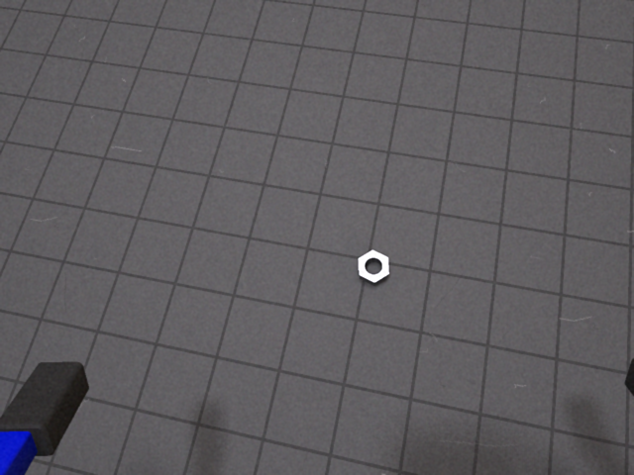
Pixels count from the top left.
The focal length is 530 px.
**Question:** How far does the point at (341,380) lie from the point of view of this shot in m? Format: JSON
**Answer:** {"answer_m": 0.171}

**Question:** Let me know the depth of the nut seen at (373,258). Answer in m. Format: JSON
**Answer:** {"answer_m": 0.181}

**Question:** the depth at the point at (196,199) in m? Format: JSON
**Answer:** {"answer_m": 0.198}

**Question:** Camera distance of the point at (219,463) in m? Format: JSON
**Answer:** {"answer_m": 0.165}

**Question:** Tell me the distance between the camera and the point at (84,412). Answer in m. Format: JSON
**Answer:** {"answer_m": 0.173}

**Question:** Next, the distance between the point at (540,404) and the point at (341,380). Answer in m. Format: JSON
**Answer:** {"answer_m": 0.062}

**Question:** depth from camera for the point at (540,404)
Answer in m. Format: JSON
**Answer:** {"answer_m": 0.164}

